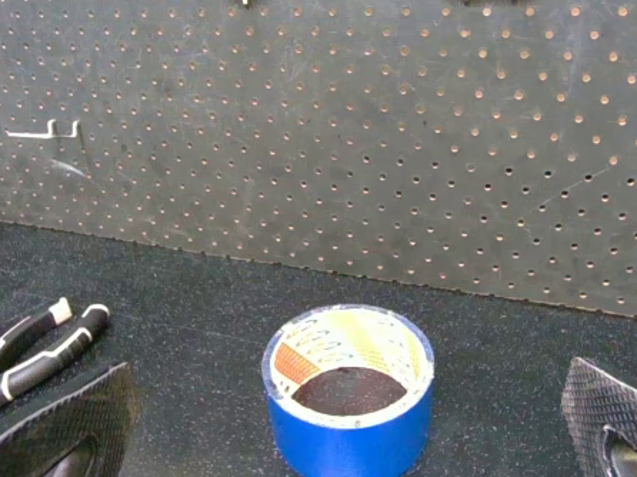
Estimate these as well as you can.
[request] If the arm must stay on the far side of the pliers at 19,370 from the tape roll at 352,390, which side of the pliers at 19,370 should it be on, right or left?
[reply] left
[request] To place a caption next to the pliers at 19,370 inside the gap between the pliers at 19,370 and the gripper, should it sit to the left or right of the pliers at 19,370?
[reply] right
